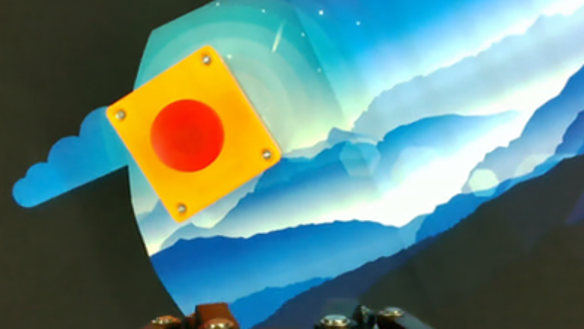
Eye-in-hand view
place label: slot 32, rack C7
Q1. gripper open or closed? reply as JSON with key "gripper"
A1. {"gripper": "open"}

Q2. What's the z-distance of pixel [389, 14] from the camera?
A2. Its depth is about 16.6 inches.

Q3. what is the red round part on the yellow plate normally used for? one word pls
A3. pressing

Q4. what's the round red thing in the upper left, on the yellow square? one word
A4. button

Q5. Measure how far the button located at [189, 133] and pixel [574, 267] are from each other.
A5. My estimate is 10.2 inches.

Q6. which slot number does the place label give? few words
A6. slot 32

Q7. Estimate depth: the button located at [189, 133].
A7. Around 13.7 inches.

